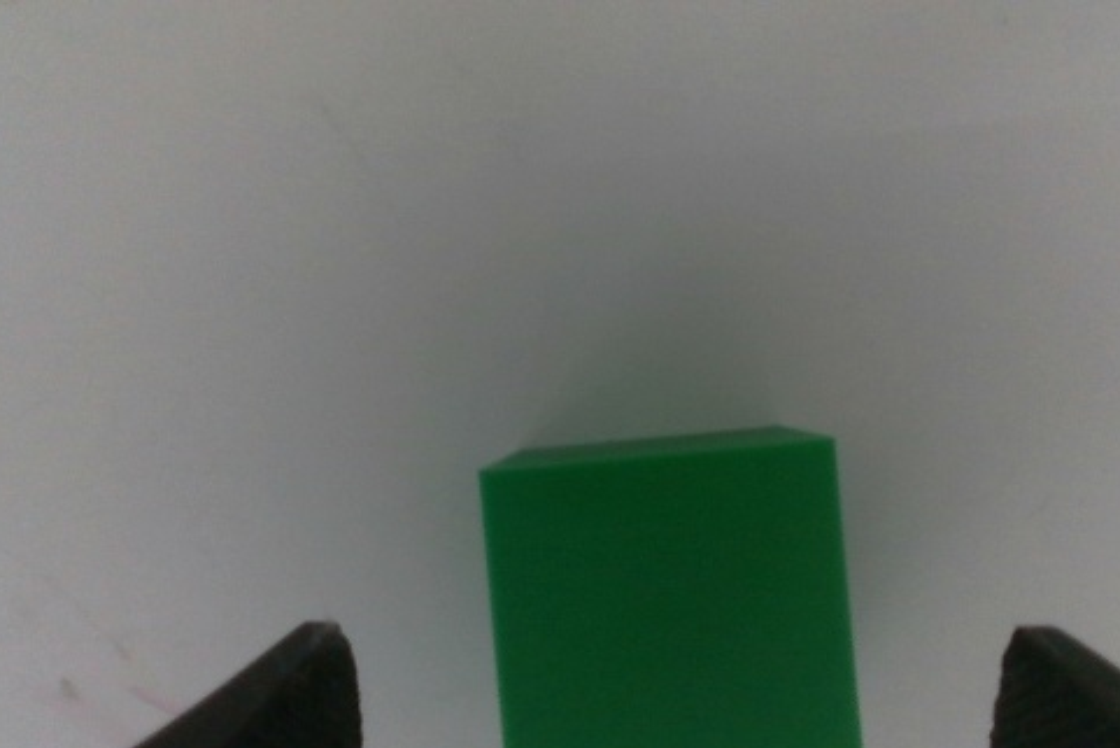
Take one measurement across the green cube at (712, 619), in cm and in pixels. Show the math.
Actual span ~ 5.0 cm
Edge pixels: (496, 640), (848, 607)
Span in pixels = sqrt((848 - 496)**2 + (640 - 607)**2) = 354 px
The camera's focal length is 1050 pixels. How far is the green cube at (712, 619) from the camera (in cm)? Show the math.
Distance from the camera = focal length * actual span / span in pixels = 1050 * 5.0 / 354 = 14.8 cm
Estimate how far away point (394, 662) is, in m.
0.20
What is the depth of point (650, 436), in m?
0.20
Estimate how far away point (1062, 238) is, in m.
0.20
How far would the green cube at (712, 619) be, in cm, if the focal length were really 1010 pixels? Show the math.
Distance from the camera = focal length * actual span / span in pixels = 1010 * 5.0 / 354 = 14.3 cm
